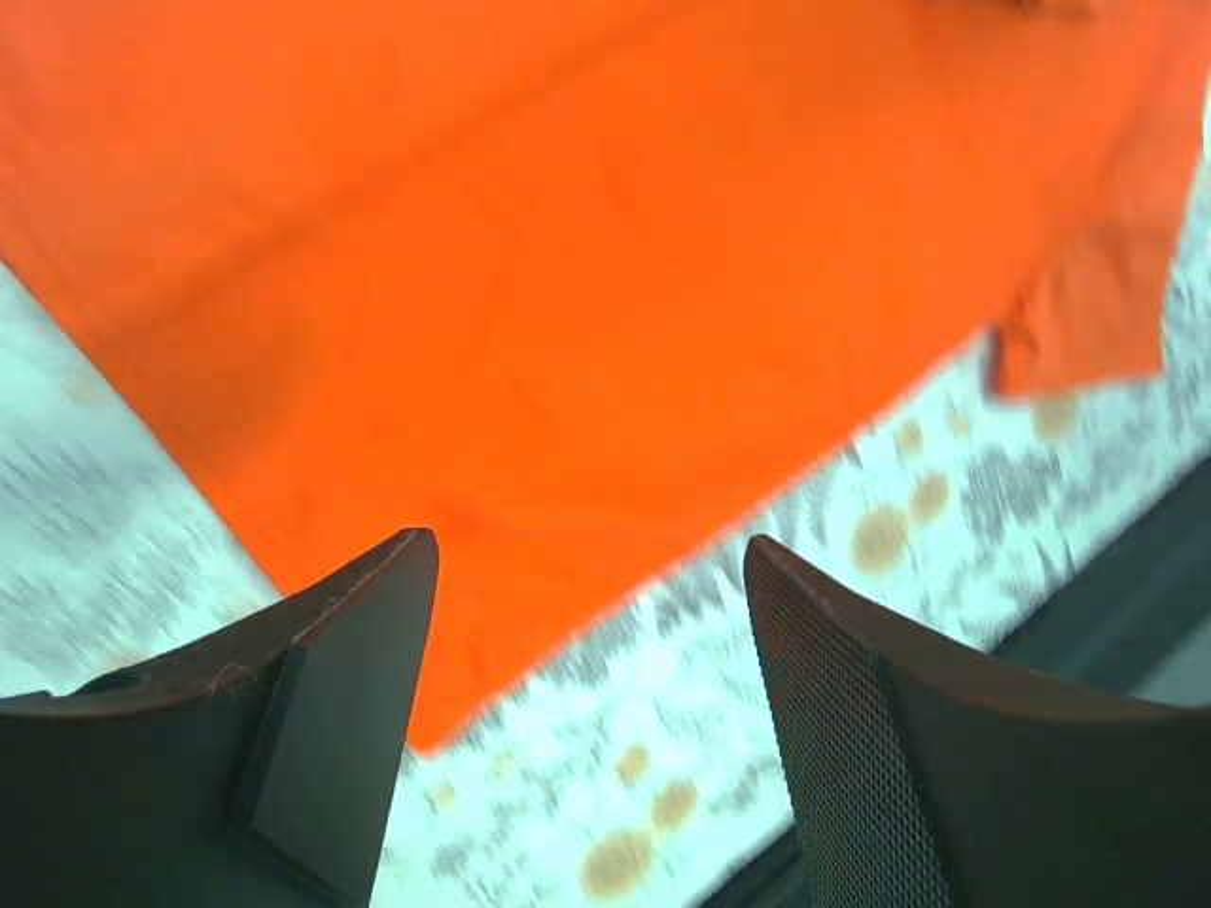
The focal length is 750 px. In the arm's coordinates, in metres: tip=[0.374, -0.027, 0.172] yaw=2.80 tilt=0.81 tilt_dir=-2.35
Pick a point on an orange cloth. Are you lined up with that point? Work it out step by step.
Orange cloth: pixel (532, 279)
Spot straight below the gripper: (427, 447)
Gap right in the picture ≈ 0.043 m
Gap up in the picture ≈ 0.065 m
Picture right, in the arm's axes = (cos(yaw), sin(yaw)) = (cos(2.80), sin(2.80)) = (-0.942, 0.335)
Picture up, in the arm's axes = (-sin(yaw), cos(yaw)) = (-0.335, -0.942)
Move = gap right × picture right + gap up × picture up = 0.043 × (-0.942, 0.335) + 0.065 × (-0.335, -0.942) = (-0.062, -0.047) m
Target = tip + move = (0.374, -0.027) + (-0.062, -0.047) = (0.312, -0.074) m
Distance to move = √((-0.062)² + (-0.047)²) = 0.078 m
Lined up (within 0.02 m)? 0.078 ≥ 0.02, so no
